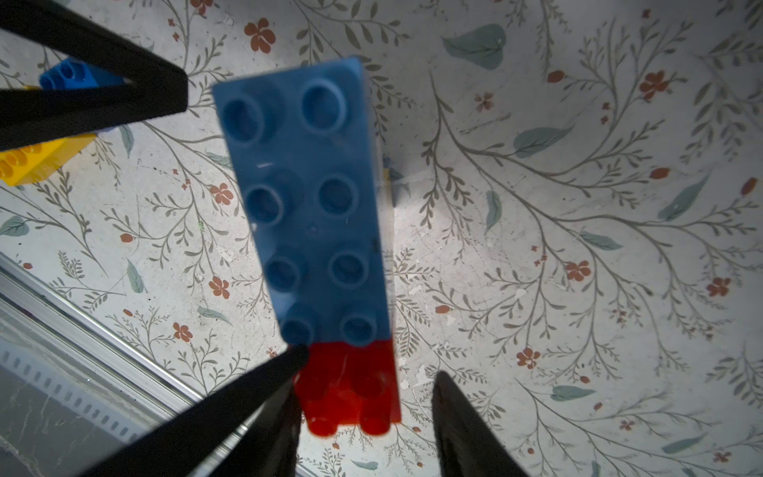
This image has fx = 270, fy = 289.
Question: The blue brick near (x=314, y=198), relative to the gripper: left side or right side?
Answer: left

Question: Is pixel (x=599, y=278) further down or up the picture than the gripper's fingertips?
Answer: up

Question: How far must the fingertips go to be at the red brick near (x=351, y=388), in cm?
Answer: 1.9

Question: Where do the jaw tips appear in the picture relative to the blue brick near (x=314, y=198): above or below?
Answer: below

